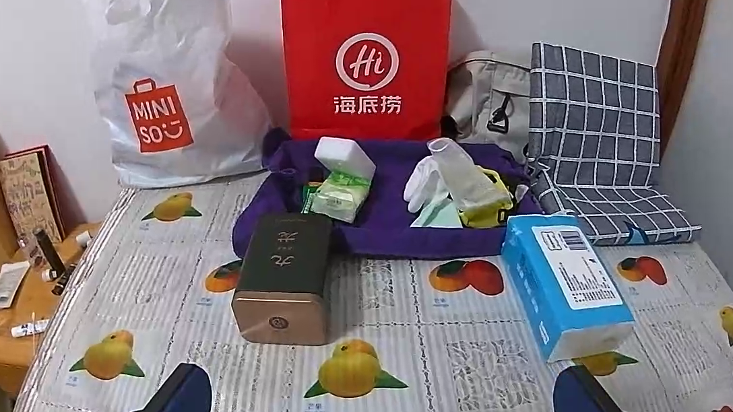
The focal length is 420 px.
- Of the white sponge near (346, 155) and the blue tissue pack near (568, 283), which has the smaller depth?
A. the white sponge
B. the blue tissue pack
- B
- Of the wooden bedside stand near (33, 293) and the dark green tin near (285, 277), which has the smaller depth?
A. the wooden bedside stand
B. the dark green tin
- B
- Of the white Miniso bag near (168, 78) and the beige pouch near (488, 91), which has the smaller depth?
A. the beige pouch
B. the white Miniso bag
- B
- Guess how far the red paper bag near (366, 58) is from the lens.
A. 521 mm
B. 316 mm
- A
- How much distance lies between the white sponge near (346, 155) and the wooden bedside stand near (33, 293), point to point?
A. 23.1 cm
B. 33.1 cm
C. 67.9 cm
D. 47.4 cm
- C
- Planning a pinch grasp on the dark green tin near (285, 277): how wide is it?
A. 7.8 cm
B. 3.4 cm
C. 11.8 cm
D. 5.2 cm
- A
